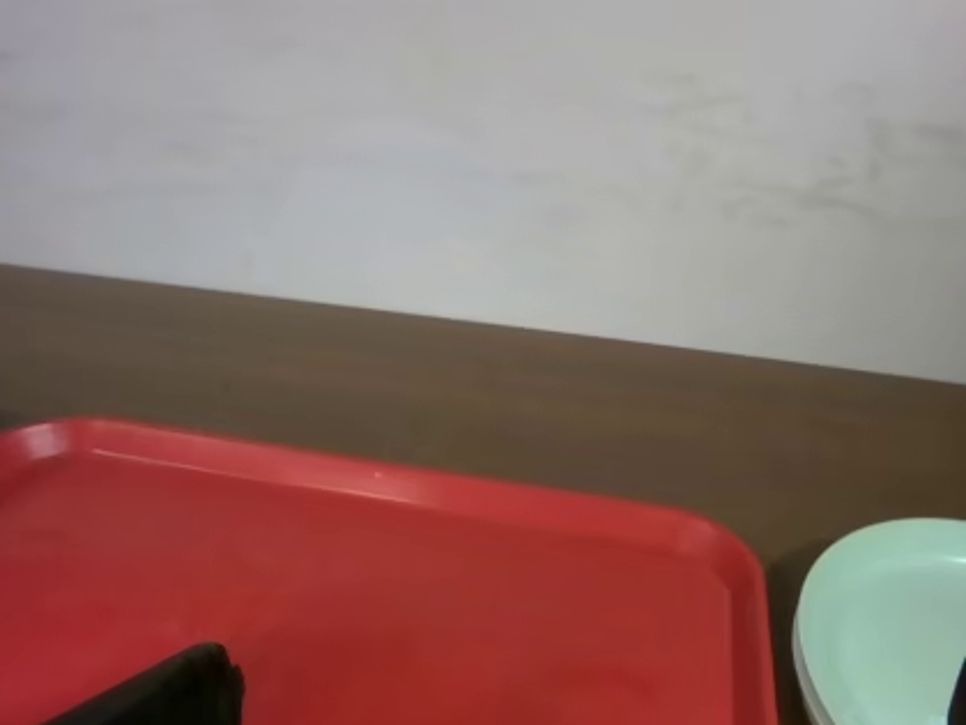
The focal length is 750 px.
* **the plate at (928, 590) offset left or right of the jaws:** right 16 centimeters
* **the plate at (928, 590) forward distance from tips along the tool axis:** 22 centimeters
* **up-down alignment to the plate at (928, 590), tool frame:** down 16 centimeters
